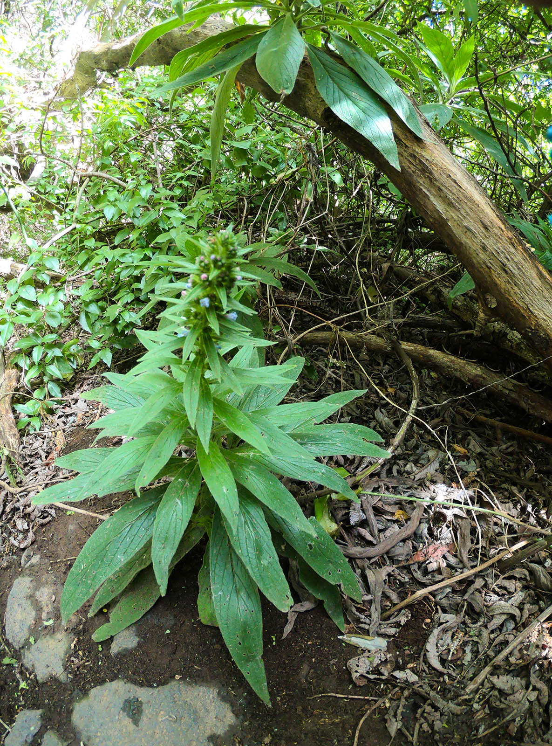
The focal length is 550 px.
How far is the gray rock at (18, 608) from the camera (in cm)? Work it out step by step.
Edges: (20, 576), (20, 647)
Real size ≈ 8.9 cm
Apparent size = 647 - 576 = 71 px
Distance = focal length × real size / apparent size = 550 × 8.9 / 71 = 68.9 cm
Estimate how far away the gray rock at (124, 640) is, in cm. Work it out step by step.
Edges: (110, 650), (138, 635)
Real size ≈ 3.7 cm
Apparent size = √((138 - 110)² + (650 - 635)²) = 32 px
Distance = focal length × real size / apparent size = 550 × 3.7 / 32 = 63.6 cm
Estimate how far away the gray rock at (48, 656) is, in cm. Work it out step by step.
Edges: (22, 651), (70, 651)
Real size ≈ 5.6 cm
Apparent size = 70 - 22 = 48 px
Distance = focal length × real size / apparent size = 550 × 5.6 / 48 = 64.2 cm
